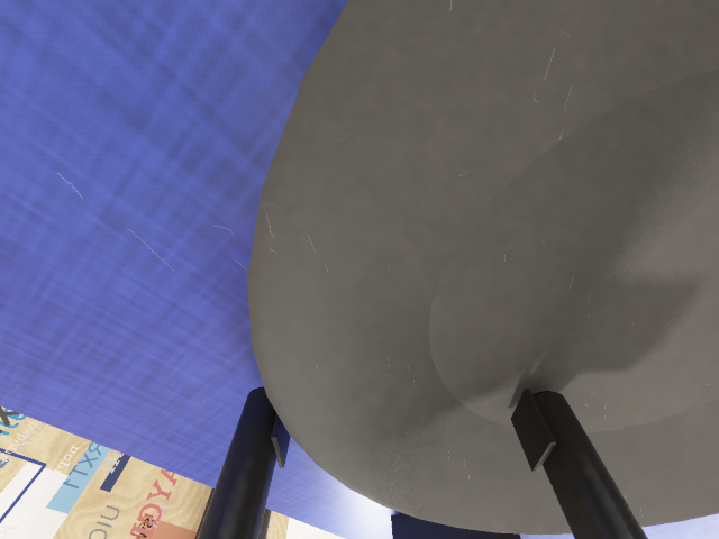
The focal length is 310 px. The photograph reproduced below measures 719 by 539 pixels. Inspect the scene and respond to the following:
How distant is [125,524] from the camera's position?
0.355 metres

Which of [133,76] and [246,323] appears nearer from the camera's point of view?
[133,76]

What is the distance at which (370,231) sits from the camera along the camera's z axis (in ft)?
0.222

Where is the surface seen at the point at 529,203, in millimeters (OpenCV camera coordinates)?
(40, -16, 74)

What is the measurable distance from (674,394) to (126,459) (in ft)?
1.731

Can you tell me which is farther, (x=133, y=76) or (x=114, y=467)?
(x=114, y=467)

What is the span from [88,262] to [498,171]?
0.108 meters

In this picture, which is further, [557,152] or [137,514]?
[137,514]

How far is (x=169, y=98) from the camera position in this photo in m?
0.066

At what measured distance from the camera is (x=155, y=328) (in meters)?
0.099

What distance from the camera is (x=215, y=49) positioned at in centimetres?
6.1

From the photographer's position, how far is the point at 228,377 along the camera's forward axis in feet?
0.366

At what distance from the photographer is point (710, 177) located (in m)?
0.072

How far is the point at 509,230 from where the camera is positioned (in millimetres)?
78

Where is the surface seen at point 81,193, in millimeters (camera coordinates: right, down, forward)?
(-68, -18, 76)

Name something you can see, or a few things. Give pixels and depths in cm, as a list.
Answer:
- plate (499,253): 8.1 cm

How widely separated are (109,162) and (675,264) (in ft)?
0.475

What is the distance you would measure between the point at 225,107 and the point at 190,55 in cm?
1.0
